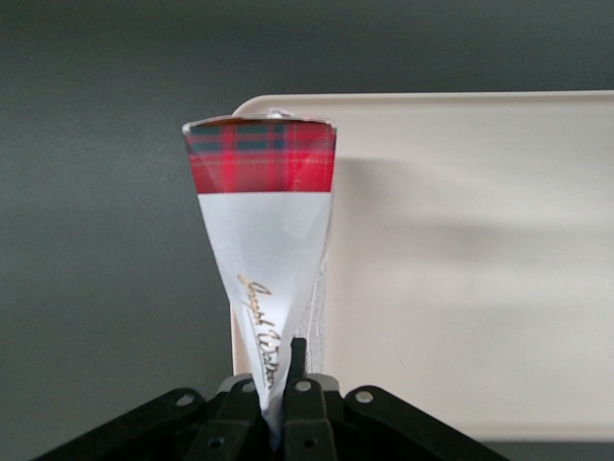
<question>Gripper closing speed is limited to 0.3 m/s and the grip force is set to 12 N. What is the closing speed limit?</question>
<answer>0.3 m/s</answer>
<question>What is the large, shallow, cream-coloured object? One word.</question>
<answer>Tray</answer>
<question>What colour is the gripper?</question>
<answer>The gripper is black.</answer>
<question>Give me the depth of the tray located at 460,270.</question>
<answer>~28.7 centimetres</answer>
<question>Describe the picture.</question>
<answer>A black gripper holds a white package with a red tartan band and gold script, above a cream tray on a dark grey surface.</answer>
